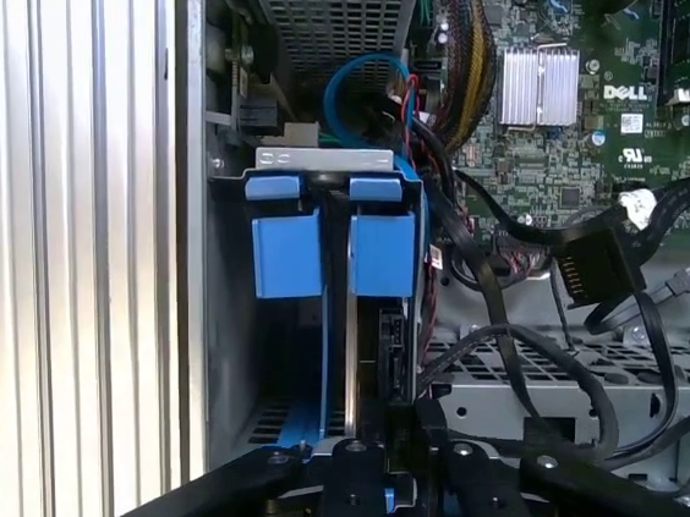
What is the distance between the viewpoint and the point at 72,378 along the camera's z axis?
32.5 cm

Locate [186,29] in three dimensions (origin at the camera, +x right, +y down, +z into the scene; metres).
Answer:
(-0.046, -0.066, 0.142)

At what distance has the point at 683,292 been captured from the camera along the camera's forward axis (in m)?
0.288

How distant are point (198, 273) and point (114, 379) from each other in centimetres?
22.1

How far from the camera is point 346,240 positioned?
162mm

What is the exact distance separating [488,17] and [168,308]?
10.58 inches

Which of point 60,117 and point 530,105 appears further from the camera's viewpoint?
point 60,117

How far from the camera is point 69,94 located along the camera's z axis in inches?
12.41

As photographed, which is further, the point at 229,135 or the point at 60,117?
the point at 60,117

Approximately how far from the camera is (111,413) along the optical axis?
32.6cm

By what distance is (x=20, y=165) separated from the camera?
31.8cm

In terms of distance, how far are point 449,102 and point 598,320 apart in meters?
0.155

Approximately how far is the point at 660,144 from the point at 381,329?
0.234 metres

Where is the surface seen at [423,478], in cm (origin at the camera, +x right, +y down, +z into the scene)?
(2.0, 5.6, 12.0)

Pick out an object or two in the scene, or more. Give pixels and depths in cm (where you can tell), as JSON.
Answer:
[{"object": "black cable plug", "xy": [592, 270]}, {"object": "disk", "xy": [350, 362], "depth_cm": 16.5}]

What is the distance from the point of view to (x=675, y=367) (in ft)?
0.754

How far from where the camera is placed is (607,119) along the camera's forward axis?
0.931ft

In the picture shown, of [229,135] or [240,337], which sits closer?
[229,135]
